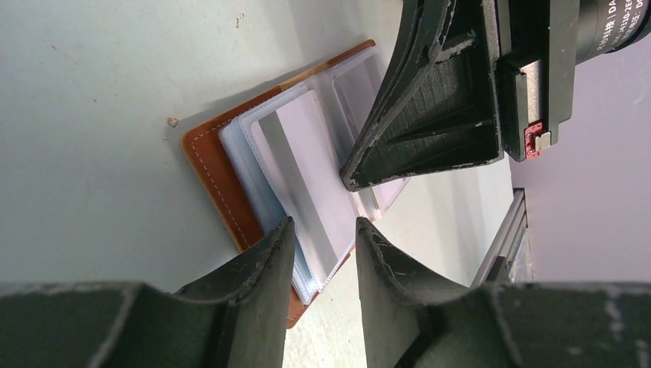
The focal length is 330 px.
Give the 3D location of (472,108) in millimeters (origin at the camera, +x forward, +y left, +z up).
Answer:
(156, -69, 37)

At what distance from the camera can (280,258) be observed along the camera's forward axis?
0.348ft

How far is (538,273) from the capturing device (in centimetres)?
65.8

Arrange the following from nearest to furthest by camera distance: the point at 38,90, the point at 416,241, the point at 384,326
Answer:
the point at 384,326
the point at 38,90
the point at 416,241

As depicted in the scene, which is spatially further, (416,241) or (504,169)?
(504,169)

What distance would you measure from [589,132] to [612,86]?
7.3cm

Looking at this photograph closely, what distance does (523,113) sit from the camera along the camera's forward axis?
13.8 cm

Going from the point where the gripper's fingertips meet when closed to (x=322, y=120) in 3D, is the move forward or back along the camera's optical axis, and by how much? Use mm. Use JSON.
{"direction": "forward", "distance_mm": 23}

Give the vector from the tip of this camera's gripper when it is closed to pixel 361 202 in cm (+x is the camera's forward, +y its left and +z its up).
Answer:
(4.7, -2.2, 0.8)

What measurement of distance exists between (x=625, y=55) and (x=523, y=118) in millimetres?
504

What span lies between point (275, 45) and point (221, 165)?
70 millimetres

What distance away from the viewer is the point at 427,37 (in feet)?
0.432

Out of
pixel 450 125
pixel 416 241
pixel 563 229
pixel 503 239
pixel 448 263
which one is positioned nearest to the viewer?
pixel 450 125

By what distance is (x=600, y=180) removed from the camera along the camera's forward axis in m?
0.542

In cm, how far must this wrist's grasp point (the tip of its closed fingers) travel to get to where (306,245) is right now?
1.7

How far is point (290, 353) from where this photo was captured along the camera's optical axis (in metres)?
0.162

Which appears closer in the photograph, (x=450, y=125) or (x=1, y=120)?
(x=1, y=120)

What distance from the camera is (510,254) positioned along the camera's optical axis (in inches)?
20.23

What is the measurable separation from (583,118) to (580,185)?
0.379 feet

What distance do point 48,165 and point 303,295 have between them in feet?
0.367

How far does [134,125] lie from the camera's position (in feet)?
0.367

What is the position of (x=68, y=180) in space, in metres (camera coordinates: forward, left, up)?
(0.098, 0.077, 0.001)

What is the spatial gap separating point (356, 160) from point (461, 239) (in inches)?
9.20

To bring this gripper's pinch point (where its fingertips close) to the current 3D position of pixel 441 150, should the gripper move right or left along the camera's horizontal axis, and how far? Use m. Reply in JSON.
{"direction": "right", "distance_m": 0.061}

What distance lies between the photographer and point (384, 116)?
155 millimetres

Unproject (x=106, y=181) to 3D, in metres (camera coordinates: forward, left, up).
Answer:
(0.105, 0.071, 0.001)
